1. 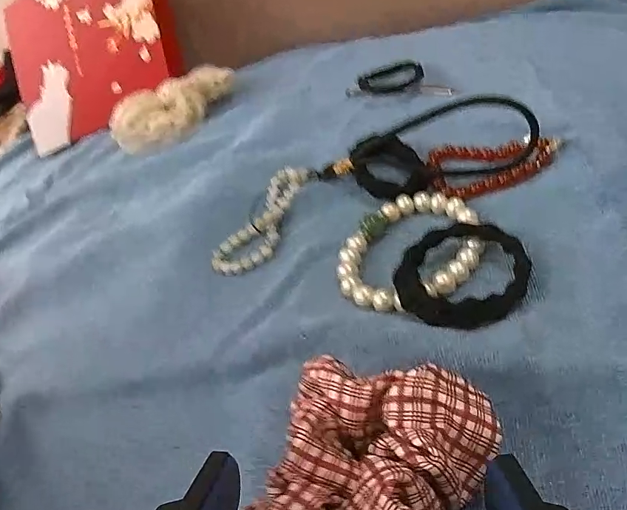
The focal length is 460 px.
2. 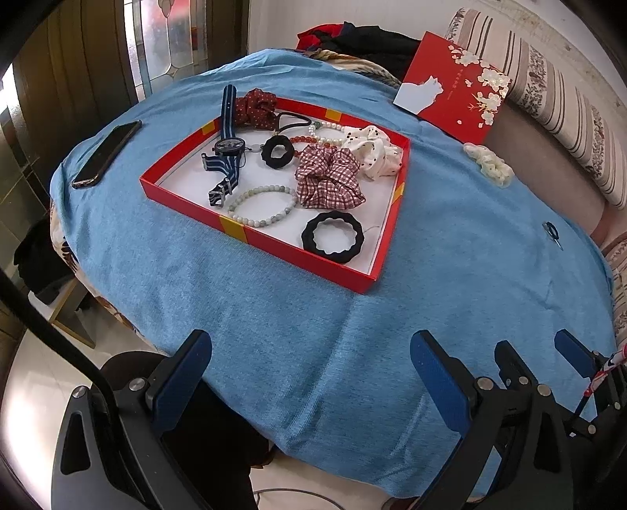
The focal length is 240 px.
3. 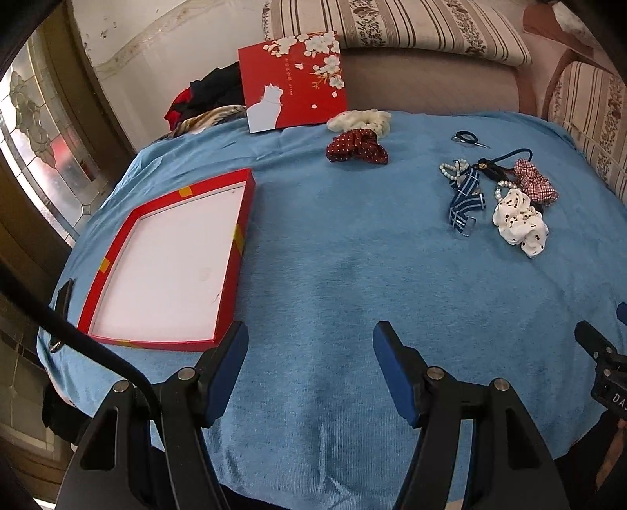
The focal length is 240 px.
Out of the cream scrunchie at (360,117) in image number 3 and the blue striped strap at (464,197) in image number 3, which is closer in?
The blue striped strap.
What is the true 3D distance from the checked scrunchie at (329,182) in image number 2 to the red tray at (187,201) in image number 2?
Roughly 0.138 metres.
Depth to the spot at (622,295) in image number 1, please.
Roughly 0.146 metres.
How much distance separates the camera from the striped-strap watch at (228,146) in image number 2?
Roughly 0.263 metres.
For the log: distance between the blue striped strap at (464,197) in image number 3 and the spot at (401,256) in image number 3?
Roughly 0.131 metres.
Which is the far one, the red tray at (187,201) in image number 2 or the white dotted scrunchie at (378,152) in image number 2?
The white dotted scrunchie.
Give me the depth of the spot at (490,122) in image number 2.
Roughly 0.371 metres.
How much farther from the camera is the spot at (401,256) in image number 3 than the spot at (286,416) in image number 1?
0.074 metres.
